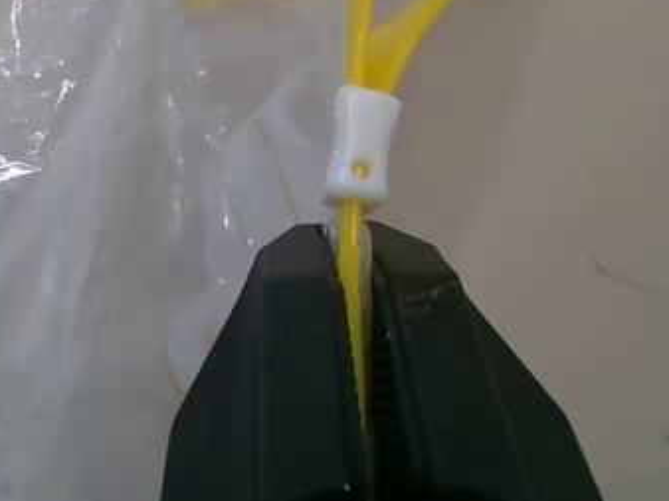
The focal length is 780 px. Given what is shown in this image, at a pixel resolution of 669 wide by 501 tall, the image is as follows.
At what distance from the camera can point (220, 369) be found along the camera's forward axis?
0.235 feet

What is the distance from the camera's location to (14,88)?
0.201 metres

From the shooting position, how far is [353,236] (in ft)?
0.289

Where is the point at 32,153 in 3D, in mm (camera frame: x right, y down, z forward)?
(-76, -24, 190)

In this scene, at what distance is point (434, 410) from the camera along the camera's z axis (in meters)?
0.067

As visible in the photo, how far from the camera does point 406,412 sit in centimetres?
6.8

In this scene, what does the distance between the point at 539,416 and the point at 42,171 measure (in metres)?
0.150

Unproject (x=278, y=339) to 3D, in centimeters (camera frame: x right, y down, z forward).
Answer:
(-0.5, 0.8, 7.1)

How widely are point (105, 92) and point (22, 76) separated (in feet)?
0.120

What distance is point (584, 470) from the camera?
67 mm

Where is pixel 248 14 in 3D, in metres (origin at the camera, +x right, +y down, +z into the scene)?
(-0.019, -0.051, 0.165)

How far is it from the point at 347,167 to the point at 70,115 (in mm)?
122

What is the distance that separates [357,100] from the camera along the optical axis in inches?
3.77

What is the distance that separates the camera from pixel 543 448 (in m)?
0.067

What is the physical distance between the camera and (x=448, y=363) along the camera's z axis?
0.233ft
